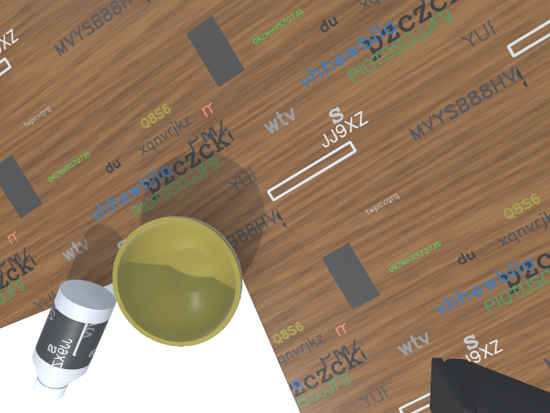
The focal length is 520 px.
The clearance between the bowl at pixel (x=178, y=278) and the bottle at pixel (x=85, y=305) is 1.8 centimetres.
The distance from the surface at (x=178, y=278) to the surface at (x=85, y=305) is 8.6 centimetres.
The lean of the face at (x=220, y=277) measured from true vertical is 57 degrees.
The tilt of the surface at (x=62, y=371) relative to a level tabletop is 30 degrees.
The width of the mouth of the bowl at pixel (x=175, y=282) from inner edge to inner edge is 10.7 centimetres.
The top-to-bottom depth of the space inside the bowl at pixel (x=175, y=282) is 4.4 centimetres.
